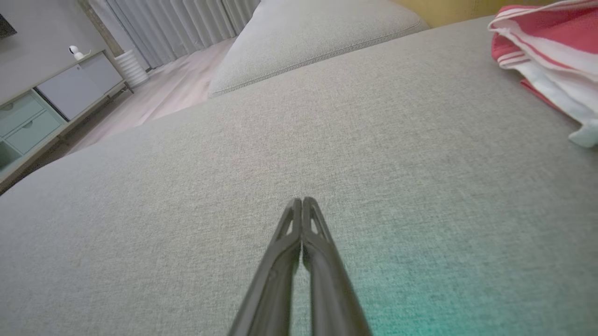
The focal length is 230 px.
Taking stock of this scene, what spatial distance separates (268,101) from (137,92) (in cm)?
299.7

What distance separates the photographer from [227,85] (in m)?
0.552

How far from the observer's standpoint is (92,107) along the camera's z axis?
6.661 feet

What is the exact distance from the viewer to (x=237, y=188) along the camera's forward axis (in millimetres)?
178

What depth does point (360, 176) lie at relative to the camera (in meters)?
0.153

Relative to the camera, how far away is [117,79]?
2.369 metres

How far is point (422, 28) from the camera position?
484 millimetres

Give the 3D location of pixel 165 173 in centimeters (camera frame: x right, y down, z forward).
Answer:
(-13.0, -1.3, 22.4)

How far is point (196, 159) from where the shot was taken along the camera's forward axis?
22.4 cm

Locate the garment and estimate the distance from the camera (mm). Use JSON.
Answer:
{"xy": [546, 51], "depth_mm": 150}

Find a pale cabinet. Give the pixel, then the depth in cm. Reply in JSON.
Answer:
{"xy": [42, 117], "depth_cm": 162.6}

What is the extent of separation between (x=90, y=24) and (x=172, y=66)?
899 mm

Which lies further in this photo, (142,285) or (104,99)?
(104,99)

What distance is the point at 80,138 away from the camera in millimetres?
1935

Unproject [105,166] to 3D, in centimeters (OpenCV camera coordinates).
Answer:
(-24.7, -2.7, 28.9)

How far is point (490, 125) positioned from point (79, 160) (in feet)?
1.697

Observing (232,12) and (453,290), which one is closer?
(453,290)

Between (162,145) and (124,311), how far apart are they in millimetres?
189

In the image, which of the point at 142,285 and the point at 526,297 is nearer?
the point at 526,297
